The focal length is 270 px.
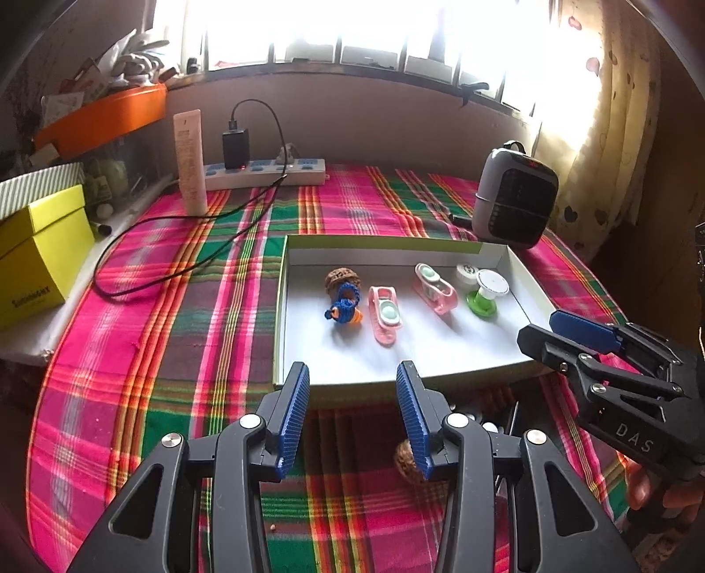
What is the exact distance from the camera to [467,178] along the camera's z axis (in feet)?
1.993

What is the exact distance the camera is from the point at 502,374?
16.5cm

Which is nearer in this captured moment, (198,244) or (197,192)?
(198,244)

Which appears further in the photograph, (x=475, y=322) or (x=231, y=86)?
(x=231, y=86)

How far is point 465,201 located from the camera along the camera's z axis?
45.4 cm

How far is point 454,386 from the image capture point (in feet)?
0.528

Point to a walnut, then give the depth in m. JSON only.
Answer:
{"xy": [404, 463], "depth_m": 0.124}

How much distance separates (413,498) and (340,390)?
0.081 metres

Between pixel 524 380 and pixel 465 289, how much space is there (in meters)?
0.109

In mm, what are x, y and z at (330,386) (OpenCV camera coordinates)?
(-12, 46, 138)

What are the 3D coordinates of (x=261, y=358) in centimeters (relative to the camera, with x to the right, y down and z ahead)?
(-6.5, 4.2, 18.4)

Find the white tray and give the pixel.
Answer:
(283,307)

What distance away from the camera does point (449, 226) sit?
0.345m

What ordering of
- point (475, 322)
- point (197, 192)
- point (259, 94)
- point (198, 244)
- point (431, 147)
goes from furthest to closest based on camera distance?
point (431, 147) > point (259, 94) > point (197, 192) > point (198, 244) > point (475, 322)

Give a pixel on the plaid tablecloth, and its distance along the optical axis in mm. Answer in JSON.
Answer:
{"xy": [176, 307], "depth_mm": 206}

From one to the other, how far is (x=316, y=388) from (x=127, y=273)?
26.0 cm

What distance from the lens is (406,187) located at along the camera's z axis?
453 mm

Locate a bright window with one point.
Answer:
(352, 31)

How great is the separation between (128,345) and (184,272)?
9.2cm

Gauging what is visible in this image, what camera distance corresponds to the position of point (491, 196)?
0.293 metres

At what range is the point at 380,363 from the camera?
7.50 inches
